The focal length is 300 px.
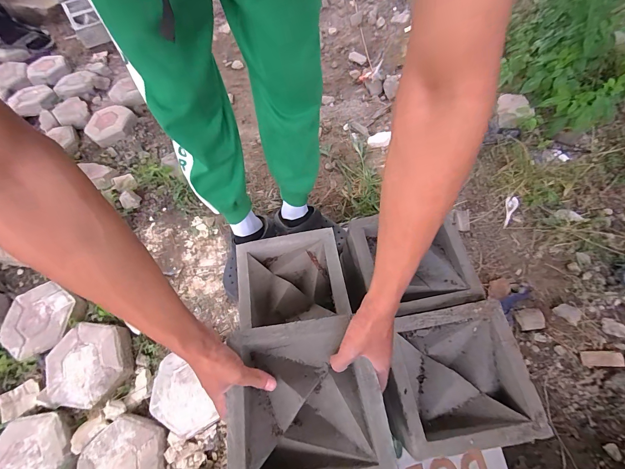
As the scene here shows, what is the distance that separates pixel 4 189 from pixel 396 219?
315 millimetres

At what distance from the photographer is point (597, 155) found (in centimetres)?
93.6

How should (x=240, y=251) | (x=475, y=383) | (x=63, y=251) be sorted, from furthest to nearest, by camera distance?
(x=240, y=251) > (x=475, y=383) > (x=63, y=251)

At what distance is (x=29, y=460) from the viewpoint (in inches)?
24.90

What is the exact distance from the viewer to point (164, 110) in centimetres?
53.6

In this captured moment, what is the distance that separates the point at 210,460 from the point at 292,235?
53.3 cm

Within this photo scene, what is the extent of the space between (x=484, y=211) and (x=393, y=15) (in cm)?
128.9

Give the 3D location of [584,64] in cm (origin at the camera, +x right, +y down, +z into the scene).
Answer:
(78.6, -48.9, 91.8)

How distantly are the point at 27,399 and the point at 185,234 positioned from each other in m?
0.57

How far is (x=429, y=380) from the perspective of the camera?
0.49 meters

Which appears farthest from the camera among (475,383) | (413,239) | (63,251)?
(475,383)

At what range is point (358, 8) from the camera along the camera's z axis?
1.71m

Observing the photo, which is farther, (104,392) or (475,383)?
(104,392)

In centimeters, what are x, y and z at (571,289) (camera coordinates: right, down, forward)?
(66.5, 14.2, 80.3)

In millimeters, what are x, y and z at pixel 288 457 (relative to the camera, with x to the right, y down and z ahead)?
(-31, 280, 373)

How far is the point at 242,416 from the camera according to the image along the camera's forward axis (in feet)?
1.22

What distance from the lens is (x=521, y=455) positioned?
24.89 inches

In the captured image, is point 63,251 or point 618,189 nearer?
point 63,251

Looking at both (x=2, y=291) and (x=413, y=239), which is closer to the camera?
(x=413, y=239)

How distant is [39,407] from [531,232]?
140.1 cm

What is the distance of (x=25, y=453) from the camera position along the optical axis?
64.0cm

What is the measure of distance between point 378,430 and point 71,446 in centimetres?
71.4

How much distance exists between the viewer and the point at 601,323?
754 mm
